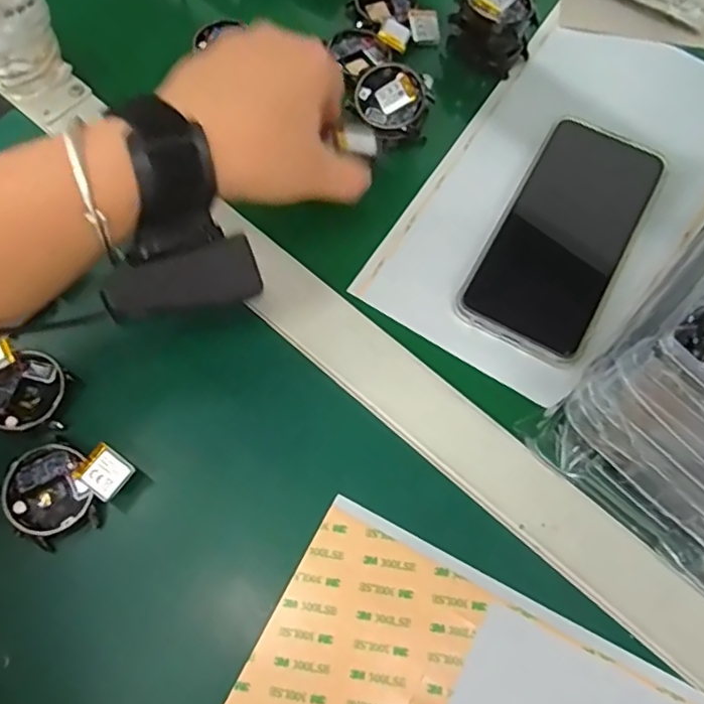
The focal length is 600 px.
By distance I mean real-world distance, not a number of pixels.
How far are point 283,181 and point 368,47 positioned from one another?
0.661 feet

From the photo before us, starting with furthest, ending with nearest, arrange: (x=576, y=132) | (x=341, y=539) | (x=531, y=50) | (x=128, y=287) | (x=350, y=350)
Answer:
(x=531, y=50) > (x=576, y=132) > (x=350, y=350) > (x=341, y=539) > (x=128, y=287)

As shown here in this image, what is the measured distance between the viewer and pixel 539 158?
396 mm

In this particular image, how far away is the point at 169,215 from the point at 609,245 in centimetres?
26.1

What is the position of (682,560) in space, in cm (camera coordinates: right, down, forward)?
(16.0, 10.1, 29.0)

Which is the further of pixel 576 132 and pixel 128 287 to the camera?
pixel 576 132

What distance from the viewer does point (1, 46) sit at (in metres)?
0.353

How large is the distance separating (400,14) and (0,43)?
266 millimetres

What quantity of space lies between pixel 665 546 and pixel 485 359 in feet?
0.431

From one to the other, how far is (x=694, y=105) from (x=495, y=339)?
228 mm

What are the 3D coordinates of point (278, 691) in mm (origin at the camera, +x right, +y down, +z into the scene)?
(-34, 158, 267)

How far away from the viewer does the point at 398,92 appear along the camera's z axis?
0.393 meters

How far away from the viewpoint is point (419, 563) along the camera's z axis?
0.962 ft

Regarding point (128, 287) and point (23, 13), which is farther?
point (23, 13)

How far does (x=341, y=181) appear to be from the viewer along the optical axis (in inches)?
12.15

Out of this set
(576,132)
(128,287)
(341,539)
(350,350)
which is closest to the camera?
(128,287)

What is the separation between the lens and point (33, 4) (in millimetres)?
349

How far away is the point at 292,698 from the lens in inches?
10.48

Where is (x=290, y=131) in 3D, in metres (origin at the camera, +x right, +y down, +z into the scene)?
(-0.028, -0.100, 0.277)

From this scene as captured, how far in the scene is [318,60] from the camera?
0.960ft

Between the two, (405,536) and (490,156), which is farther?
(490,156)

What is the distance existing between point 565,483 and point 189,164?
0.240 m

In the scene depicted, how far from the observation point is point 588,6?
0.470 meters
